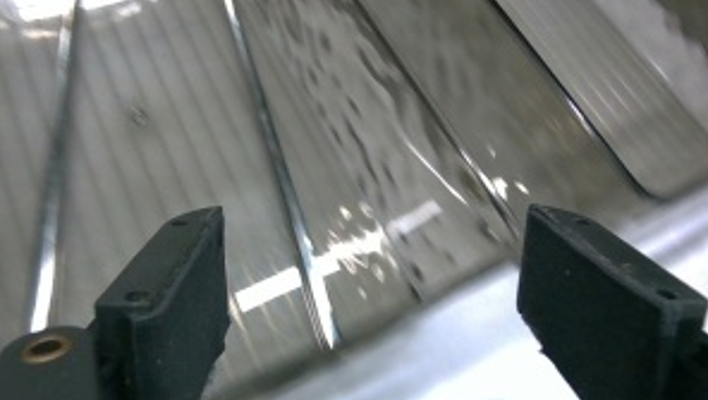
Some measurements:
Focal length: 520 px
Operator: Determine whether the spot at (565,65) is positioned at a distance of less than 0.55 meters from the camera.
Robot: yes
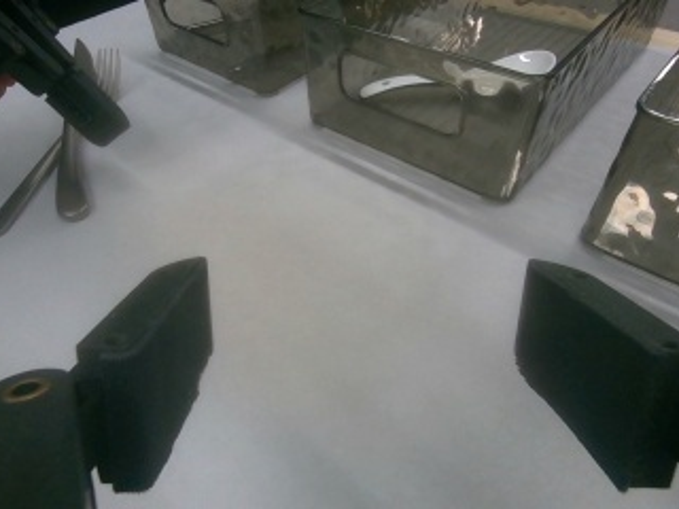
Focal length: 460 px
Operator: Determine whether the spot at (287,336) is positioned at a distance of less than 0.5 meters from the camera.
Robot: yes
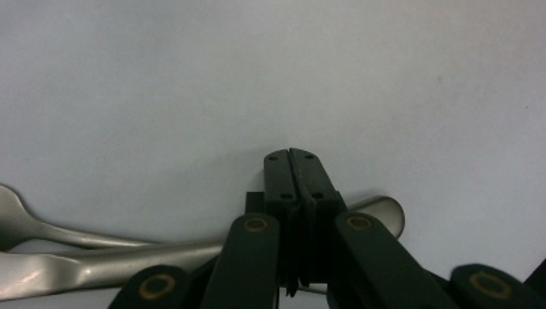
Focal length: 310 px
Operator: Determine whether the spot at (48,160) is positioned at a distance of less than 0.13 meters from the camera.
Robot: yes
